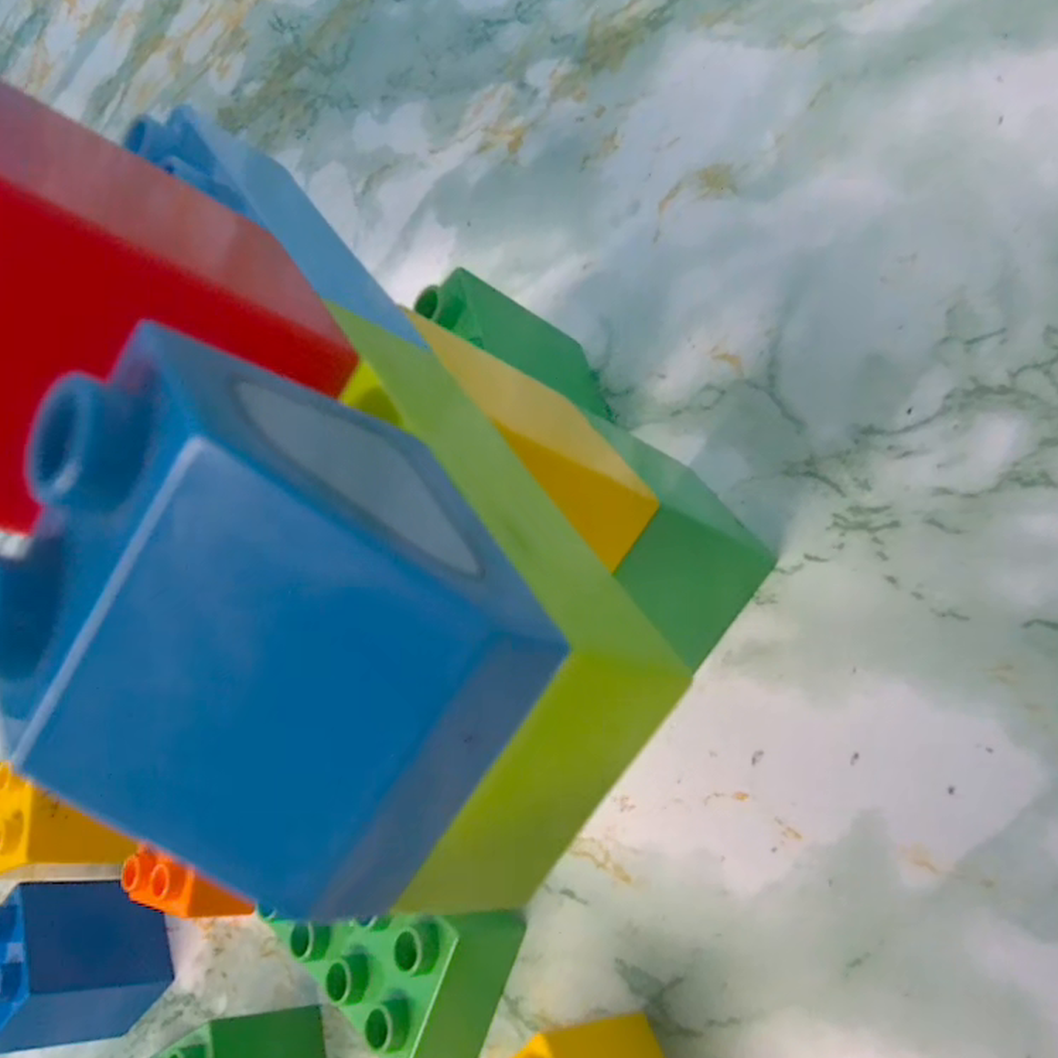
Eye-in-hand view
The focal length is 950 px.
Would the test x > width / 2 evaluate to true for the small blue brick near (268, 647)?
No.
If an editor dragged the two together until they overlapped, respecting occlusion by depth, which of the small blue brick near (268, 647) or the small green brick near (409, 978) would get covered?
The small green brick.
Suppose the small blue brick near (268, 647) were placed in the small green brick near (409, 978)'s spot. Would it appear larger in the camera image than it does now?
No.
